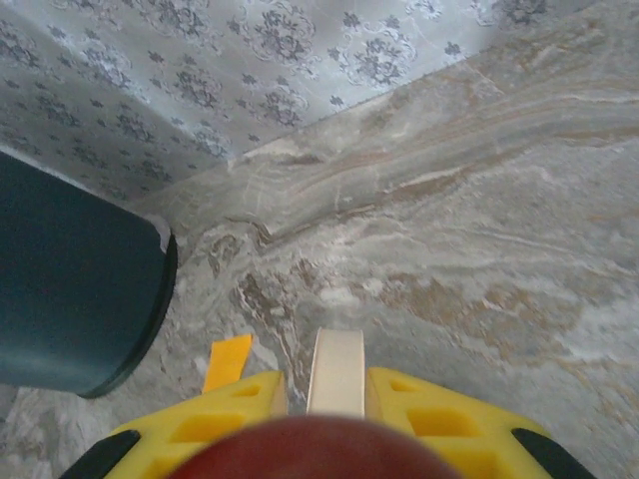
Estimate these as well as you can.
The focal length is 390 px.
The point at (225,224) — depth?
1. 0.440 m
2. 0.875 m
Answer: 1. 0.440 m
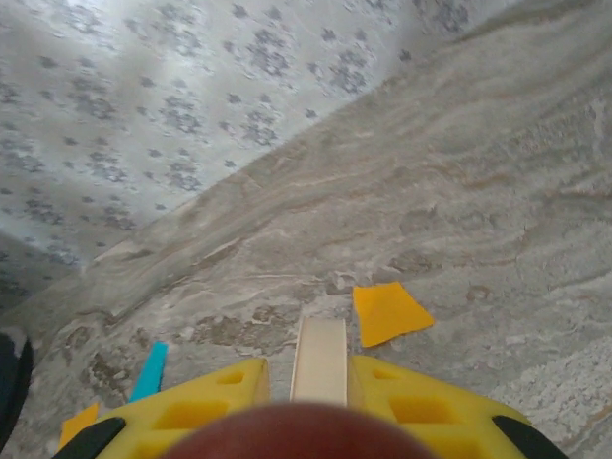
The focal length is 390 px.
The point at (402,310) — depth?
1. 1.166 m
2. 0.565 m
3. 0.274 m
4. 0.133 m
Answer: 3. 0.274 m
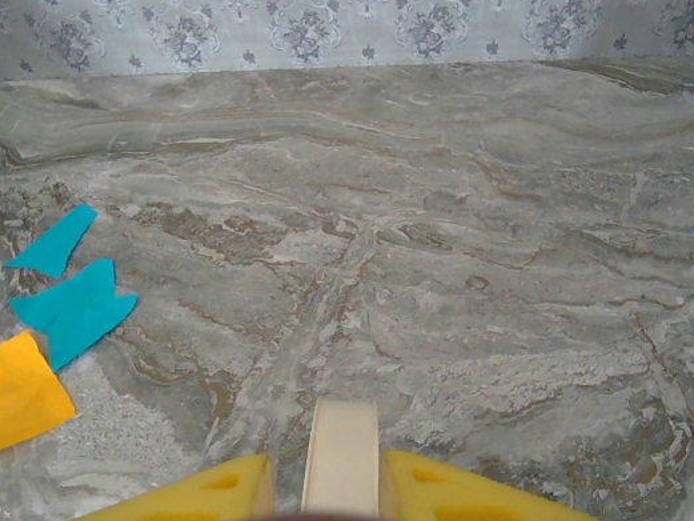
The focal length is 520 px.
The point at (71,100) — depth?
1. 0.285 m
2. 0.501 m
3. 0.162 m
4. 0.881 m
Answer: 2. 0.501 m
